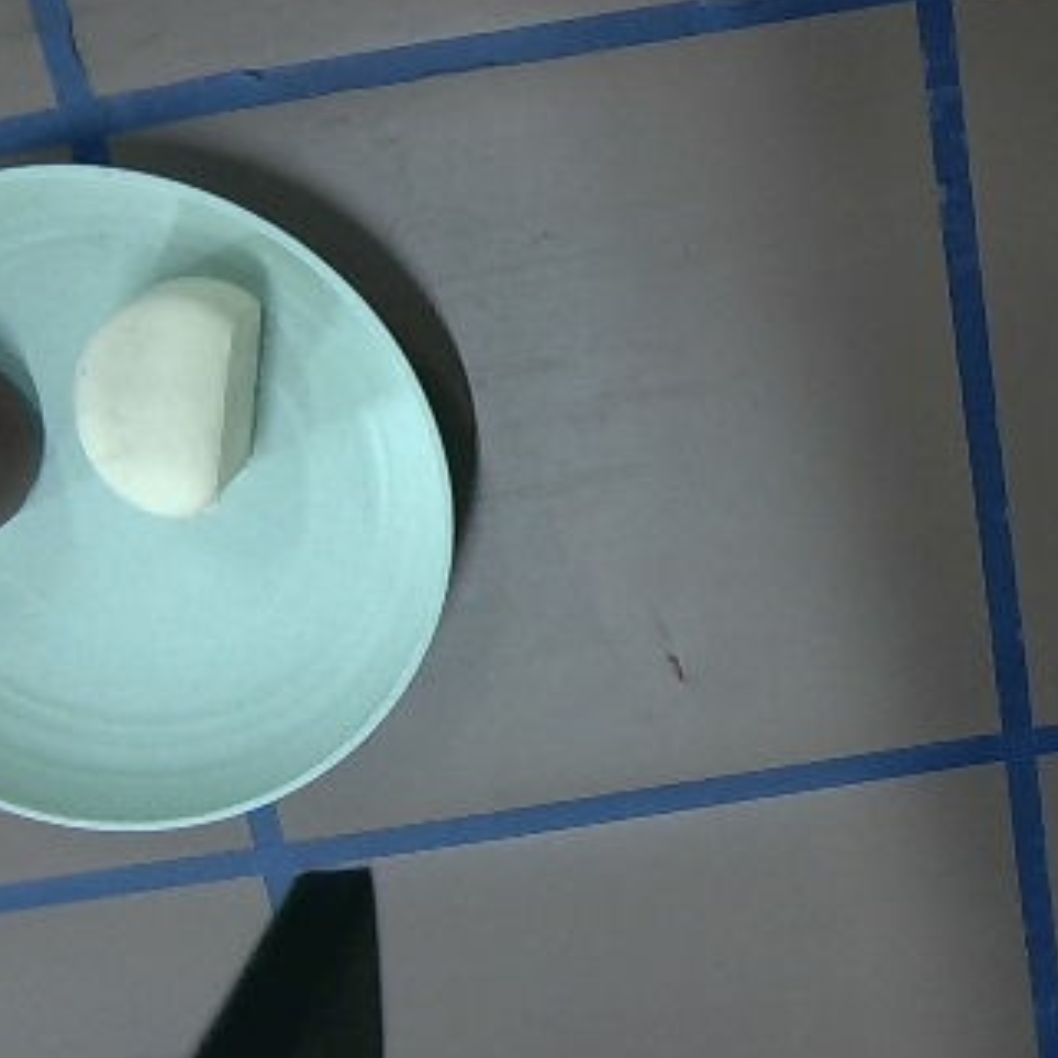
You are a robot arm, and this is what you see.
Prompt: Someone sees this photo directly on a screen. Which half, left or right, should they look at to find the cream-white bun?
Response: left

Prompt: If the frame stays fixed, which way must the picture move to put the pale green plate near (x=146, y=677) in the centre, left or right?
Response: right

Prompt: If the cream-white bun gets towed away from the middle of the image, which side goes first, right or left?
Response: left

